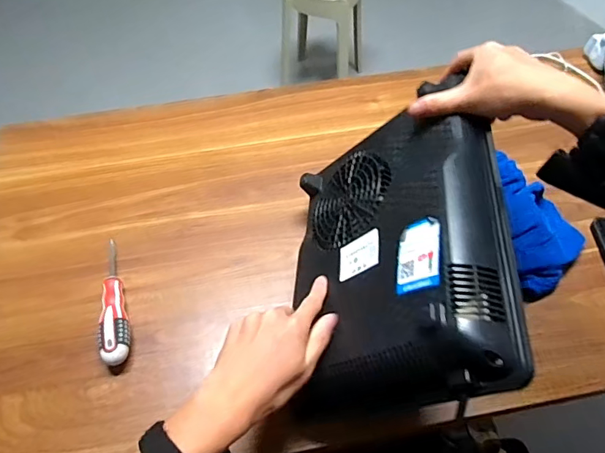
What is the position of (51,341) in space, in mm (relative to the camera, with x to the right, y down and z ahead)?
(-312, 143, 577)

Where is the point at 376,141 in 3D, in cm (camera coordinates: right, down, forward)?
(8.8, -10.0, 54.5)

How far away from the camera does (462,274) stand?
36.8 cm

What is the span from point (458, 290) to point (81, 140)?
65.6 cm

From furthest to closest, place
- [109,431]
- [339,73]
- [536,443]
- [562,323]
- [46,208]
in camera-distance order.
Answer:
[339,73], [536,443], [46,208], [562,323], [109,431]

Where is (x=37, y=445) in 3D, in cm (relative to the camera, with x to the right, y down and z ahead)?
(-29.2, 24.2, 51.1)

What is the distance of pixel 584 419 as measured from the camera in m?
0.846

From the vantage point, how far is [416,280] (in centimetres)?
39.2

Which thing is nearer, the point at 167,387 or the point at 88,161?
the point at 167,387

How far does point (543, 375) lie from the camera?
54.9 cm

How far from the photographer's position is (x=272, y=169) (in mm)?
723

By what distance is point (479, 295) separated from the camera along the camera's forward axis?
362 millimetres

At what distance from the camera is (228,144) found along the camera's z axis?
76.3 centimetres

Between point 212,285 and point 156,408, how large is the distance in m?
0.163

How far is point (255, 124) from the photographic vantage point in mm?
791

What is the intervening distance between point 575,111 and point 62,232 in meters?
0.647

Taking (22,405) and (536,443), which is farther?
(536,443)

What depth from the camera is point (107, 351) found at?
0.537 m

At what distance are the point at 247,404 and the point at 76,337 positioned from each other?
298mm

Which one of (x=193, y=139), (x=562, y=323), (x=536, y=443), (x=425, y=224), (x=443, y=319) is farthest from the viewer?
(x=536, y=443)

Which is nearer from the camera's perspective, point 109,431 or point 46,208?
point 109,431

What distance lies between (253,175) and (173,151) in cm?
14.3

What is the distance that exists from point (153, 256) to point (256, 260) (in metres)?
0.144
